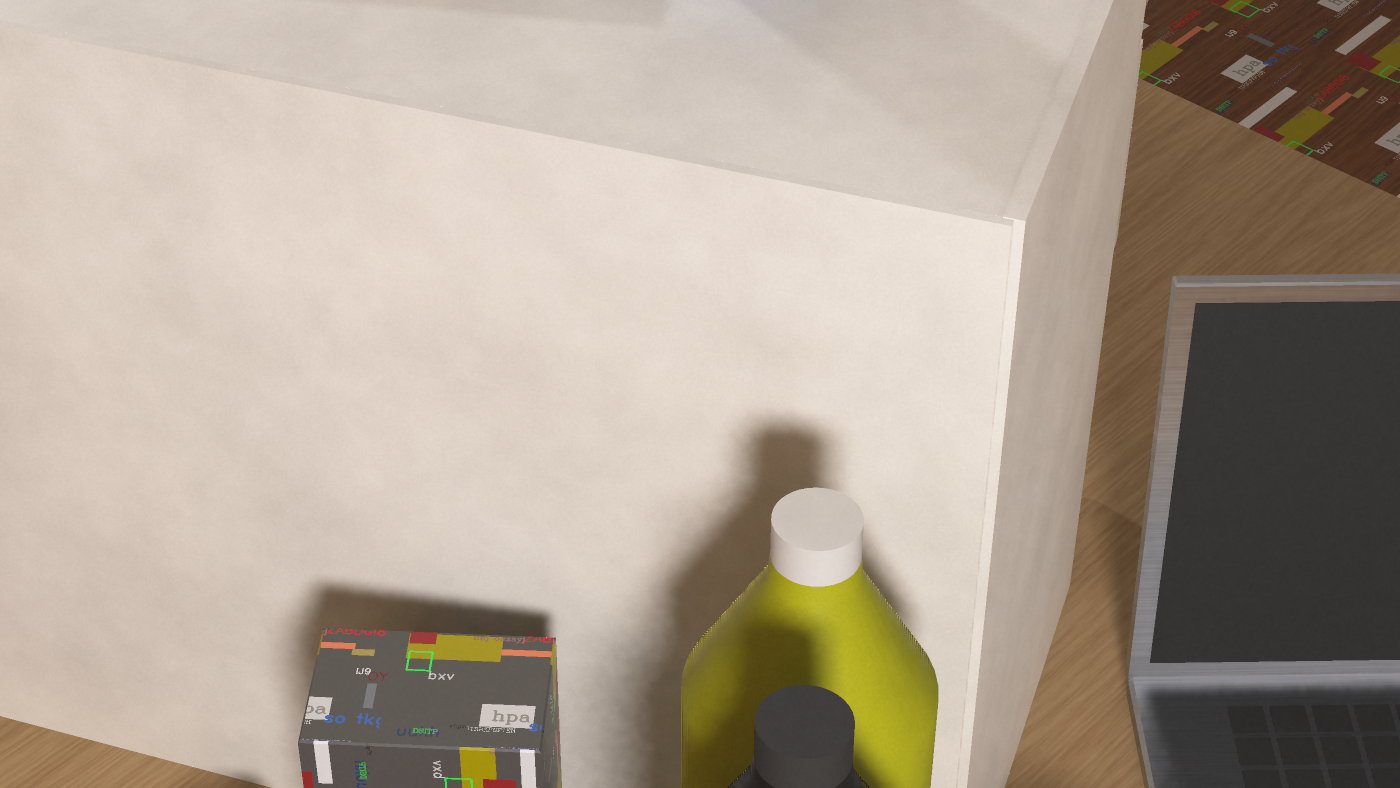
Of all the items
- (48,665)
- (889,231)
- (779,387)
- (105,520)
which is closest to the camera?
(889,231)

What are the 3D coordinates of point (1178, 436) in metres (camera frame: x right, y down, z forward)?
(0.204, 0.018, 1.167)

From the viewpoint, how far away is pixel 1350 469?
1179 mm

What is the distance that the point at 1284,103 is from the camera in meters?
2.845

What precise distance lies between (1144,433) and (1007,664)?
0.306 metres

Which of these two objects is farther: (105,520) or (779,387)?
(105,520)

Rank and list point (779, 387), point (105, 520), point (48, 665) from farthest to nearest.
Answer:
point (48, 665), point (105, 520), point (779, 387)

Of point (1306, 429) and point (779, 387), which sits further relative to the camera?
point (1306, 429)

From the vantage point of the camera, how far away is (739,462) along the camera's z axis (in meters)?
0.992

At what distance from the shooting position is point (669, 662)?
3.516 ft

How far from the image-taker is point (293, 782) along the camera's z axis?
1198 mm

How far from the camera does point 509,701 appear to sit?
1018 mm

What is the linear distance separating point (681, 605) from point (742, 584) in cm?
3.1

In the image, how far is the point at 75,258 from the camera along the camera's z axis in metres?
1.036

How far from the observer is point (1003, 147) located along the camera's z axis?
921 millimetres

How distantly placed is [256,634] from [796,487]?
0.903ft

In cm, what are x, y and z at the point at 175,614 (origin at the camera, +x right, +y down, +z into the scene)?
(-22.0, 9.3, 115.1)

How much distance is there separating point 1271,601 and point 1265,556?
0.086 ft

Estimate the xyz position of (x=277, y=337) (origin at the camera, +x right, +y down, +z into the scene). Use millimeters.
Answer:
(-159, -21, 1028)

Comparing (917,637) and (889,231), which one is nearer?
(889,231)

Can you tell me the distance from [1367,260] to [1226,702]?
36.5 cm

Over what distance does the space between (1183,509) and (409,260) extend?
15.31 inches

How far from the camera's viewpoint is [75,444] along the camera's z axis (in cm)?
110.3
